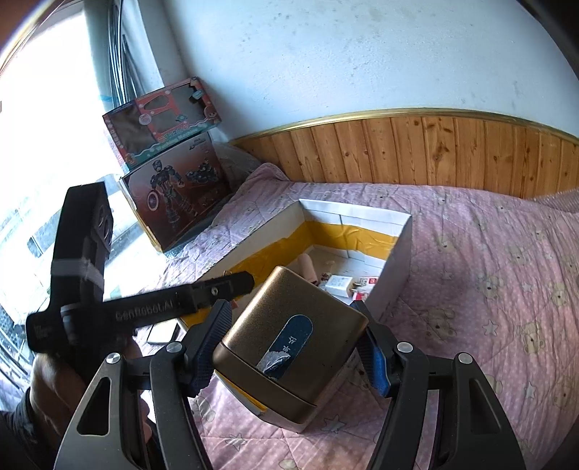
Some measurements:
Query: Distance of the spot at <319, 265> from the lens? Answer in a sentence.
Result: Measured from the camera, the spot at <319, 265> is 433 millimeters away.
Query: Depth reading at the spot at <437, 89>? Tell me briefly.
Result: The camera depth at the spot at <437, 89> is 365 millimeters.
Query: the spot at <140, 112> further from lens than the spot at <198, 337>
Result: Yes.
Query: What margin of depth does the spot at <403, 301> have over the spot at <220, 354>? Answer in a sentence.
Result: The depth of the spot at <403, 301> exceeds that of the spot at <220, 354> by 231 millimeters.
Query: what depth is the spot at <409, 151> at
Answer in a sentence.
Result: From the lens, the spot at <409, 151> is about 526 millimeters away.
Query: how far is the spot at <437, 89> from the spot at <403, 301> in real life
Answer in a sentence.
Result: The real-world distance between the spot at <403, 301> and the spot at <437, 89> is approximately 524 millimeters.
